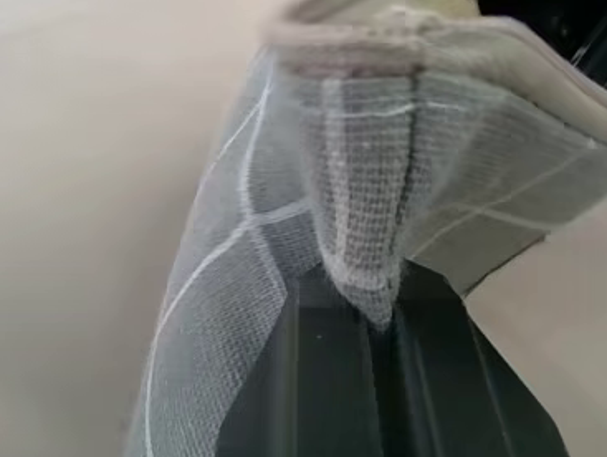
Weighing the grey plaid pouch located at (x=316, y=212) against point (x=55, y=338) for camera distance, the nearer is the grey plaid pouch located at (x=316, y=212).
The camera's distance to point (x=30, y=409) comes out to 5.5 in.
The camera's distance to point (x=457, y=143) comes out to 2.7 in.
Point (x=336, y=182) lies at roughly 2.7 in from the camera.
Measured in 3D, the distance from point (x=336, y=182) to the grey plaid pouch located at (x=316, y=212) is 0.2 in.
Seen from the camera, point (x=336, y=391) lies at a depth of 2.5 in.
From the viewpoint of this photo, point (x=363, y=404) is 2.4 in away.
